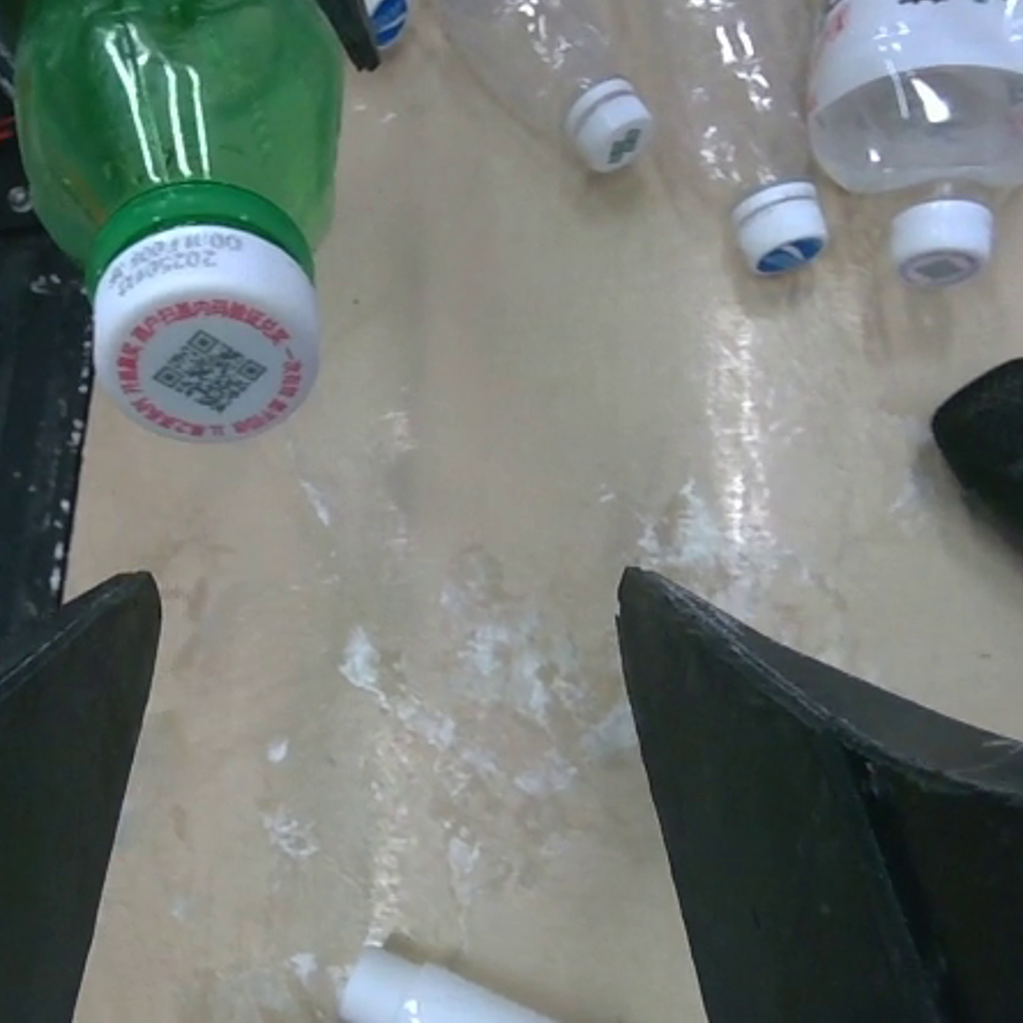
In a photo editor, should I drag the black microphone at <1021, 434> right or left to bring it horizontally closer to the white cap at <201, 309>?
left

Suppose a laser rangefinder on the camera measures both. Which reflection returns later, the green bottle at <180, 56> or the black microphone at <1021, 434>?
the black microphone

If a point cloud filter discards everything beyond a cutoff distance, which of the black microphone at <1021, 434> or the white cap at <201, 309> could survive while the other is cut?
the white cap

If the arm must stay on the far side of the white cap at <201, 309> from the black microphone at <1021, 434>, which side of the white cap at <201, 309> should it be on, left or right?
left

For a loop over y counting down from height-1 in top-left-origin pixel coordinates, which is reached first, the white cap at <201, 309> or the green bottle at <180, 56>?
the white cap

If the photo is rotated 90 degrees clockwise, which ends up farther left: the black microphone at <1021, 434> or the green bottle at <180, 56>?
the black microphone

